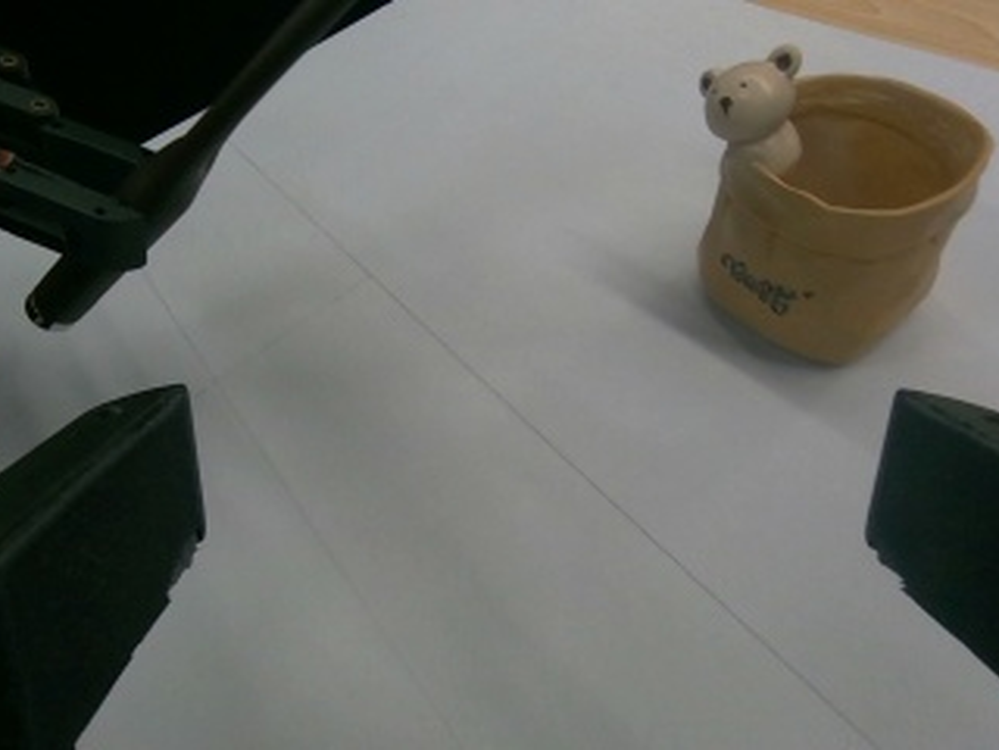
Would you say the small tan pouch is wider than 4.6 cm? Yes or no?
yes
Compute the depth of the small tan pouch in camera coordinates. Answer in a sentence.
In camera coordinates, the small tan pouch has a depth of 21.5 cm.
